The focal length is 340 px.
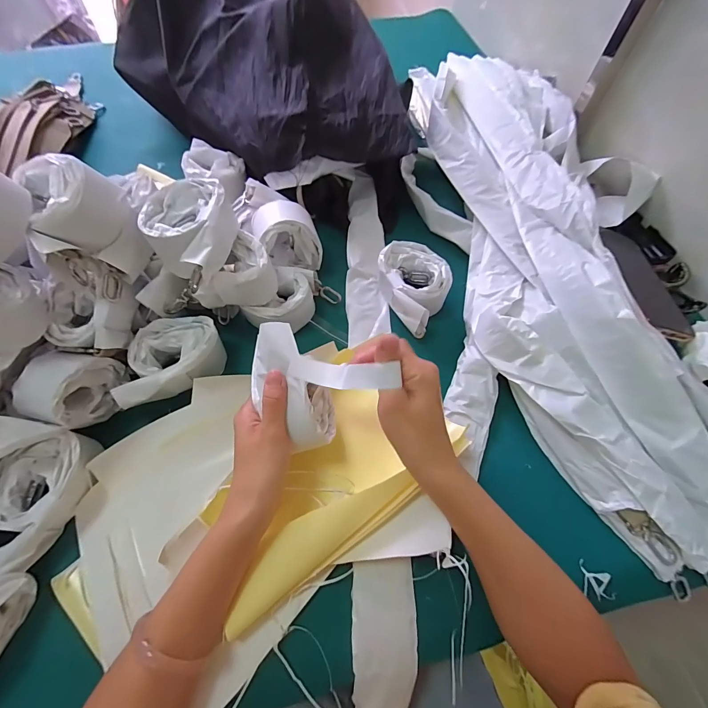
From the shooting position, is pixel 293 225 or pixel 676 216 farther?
pixel 676 216

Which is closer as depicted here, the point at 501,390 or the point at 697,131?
the point at 501,390

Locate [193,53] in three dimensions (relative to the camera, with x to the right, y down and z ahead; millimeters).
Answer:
(-246, -461, 527)

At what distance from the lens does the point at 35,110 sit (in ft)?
1.904

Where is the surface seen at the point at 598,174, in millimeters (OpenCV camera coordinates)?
(406, -299, 570)

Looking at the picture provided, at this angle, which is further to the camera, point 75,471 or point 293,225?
point 293,225

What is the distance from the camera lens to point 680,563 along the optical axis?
31.2cm

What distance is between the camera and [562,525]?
1.104 feet

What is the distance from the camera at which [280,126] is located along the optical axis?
45.6 cm

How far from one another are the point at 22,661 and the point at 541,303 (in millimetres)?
614

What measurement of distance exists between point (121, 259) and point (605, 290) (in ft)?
1.647

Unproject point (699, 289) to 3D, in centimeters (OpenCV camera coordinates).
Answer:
(46.7, -8.7, 46.4)

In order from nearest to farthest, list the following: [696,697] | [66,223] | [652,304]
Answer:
[66,223], [652,304], [696,697]

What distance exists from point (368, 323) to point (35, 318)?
0.334 metres

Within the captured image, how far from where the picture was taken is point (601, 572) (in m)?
0.320

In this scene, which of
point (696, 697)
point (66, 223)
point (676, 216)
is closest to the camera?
point (66, 223)

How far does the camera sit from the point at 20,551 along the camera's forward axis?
29.4cm

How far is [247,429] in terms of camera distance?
290mm

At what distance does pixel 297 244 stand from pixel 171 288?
0.519 ft

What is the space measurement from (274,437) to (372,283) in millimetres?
265

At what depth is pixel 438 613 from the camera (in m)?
0.301

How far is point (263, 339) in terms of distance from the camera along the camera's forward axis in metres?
0.307

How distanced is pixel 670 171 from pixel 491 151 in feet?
0.804
